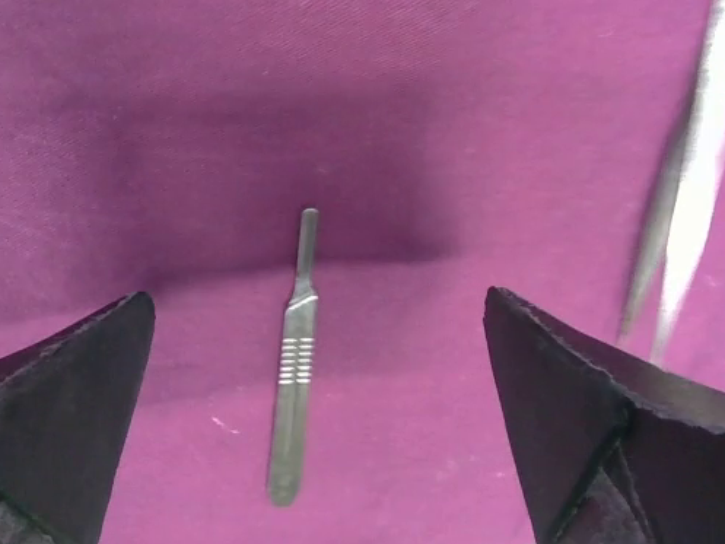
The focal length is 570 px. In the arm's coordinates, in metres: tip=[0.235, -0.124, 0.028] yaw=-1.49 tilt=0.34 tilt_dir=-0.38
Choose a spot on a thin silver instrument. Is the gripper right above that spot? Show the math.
Thin silver instrument: pixel (689, 180)
Going straight down, the gripper lands at: (313, 265)
Offset right in the picture ≈ 0.111 m
Offset up in the picture ≈ 0.019 m
Picture right, in the arm's axes = (cos(yaw), sin(yaw)) = (cos(-1.49), sin(-1.49)) = (0.081, -0.997)
Picture up, in the arm's axes = (-sin(yaw), cos(yaw)) = (0.997, 0.081)
Move = offset right × picture right + offset up × picture up = 0.111 × (0.081, -0.997) + 0.019 × (0.997, 0.081) = (0.028, -0.109) m
Goal = tip + move = (0.235, -0.124) + (0.028, -0.109) = (0.263, -0.233) m
Length of the move = √(0.028² + (-0.109)²) = 0.113 m
Lined up (within 0.02 m)? 0.113 ≥ 0.02, so no
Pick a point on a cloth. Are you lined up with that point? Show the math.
Cloth: pixel (148, 51)
Going straight down, the gripper lands at: (313, 265)
Offset right in the picture ≈ -0.034 m
Offset up in the picture ≈ 0.062 m
Picture right, in the arm's axes = (cos(yaw), sin(yaw)) = (cos(-1.49), sin(-1.49)) = (0.081, -0.997)
Picture up, in the arm's axes = (-sin(yaw), cos(yaw)) = (0.997, 0.081)
Move = offset right × picture right + offset up × picture up = -0.034 × (0.081, -0.997) + 0.062 × (0.997, 0.081) = (0.059, 0.039) m
Goal = tip + move = (0.235, -0.124) + (0.059, 0.039) = (0.294, -0.085) m
Length of the move = √(0.059² + 0.039²) = 0.071 m
Lined up (within 0.02 m)? 0.071 ≥ 0.02, so no
